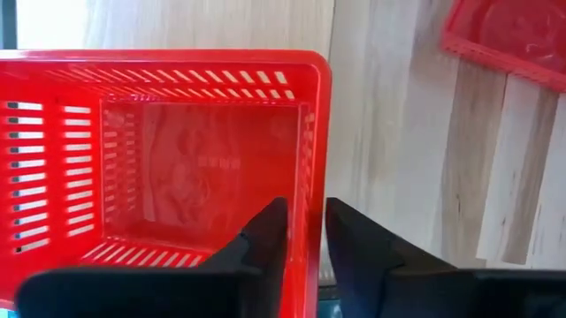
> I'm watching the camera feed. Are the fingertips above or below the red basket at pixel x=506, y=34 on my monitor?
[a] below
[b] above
a
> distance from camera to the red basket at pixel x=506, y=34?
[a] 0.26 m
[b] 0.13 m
a
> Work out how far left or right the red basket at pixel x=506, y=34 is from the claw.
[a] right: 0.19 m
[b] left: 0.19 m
a
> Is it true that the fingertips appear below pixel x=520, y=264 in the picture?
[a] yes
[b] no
b
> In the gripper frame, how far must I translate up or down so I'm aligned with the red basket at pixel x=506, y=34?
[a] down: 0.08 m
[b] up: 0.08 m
b
